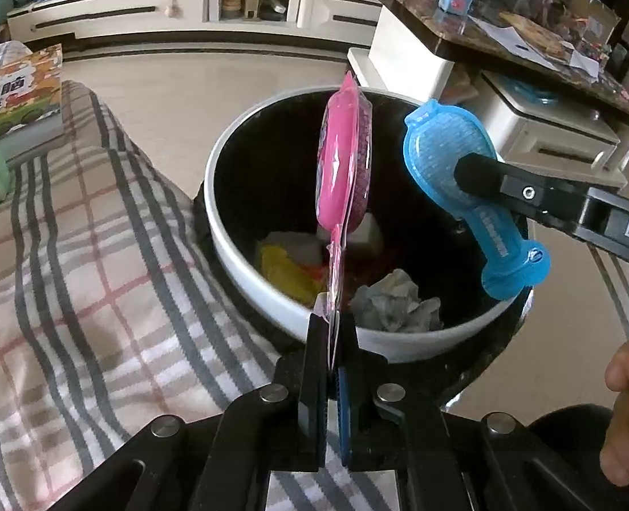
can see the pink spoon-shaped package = YES
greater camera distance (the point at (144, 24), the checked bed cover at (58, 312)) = the point at (144, 24)
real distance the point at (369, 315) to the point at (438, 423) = 16.1 cm
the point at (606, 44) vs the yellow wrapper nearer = the yellow wrapper
